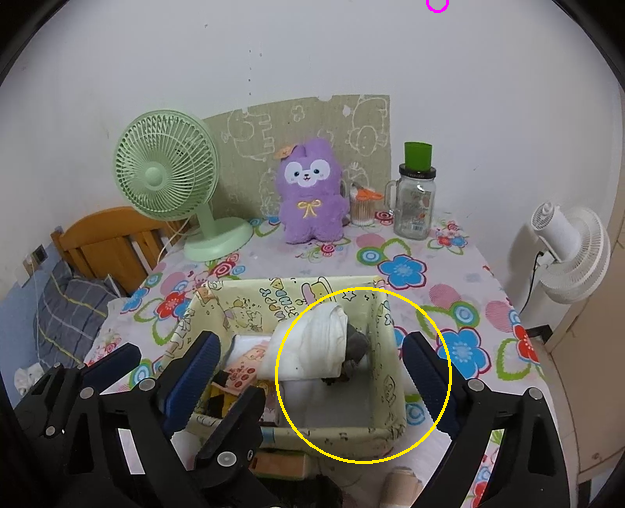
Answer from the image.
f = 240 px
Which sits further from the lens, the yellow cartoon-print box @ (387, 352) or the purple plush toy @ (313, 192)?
Of the purple plush toy @ (313, 192) and the yellow cartoon-print box @ (387, 352), the one farther from the camera is the purple plush toy.

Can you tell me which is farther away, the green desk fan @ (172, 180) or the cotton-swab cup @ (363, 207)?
Looking at the green desk fan @ (172, 180) and the cotton-swab cup @ (363, 207), the one further back is the cotton-swab cup.

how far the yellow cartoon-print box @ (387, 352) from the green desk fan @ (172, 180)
The distance separating the yellow cartoon-print box @ (387, 352) and the green desk fan @ (172, 180) is roughly 38.9cm.

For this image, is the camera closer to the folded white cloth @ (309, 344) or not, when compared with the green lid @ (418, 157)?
yes

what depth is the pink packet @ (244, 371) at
In camera coordinates, the pink packet @ (244, 371) has a depth of 22.5cm.

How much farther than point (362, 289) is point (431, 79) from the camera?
Seen from the camera, point (431, 79) lies further off than point (362, 289) by about 12.1cm.

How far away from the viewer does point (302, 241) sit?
The distance from the camera to point (302, 241) is 47.5cm.

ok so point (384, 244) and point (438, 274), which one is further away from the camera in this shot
Of the pair point (384, 244) and point (438, 274), the one farther out is point (384, 244).

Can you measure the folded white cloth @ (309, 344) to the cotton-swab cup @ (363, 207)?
The folded white cloth @ (309, 344) and the cotton-swab cup @ (363, 207) sit about 35.8cm from each other.

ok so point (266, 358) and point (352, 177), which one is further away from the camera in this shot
Ranking point (266, 358) and point (352, 177) by depth, the farther comes out as point (352, 177).

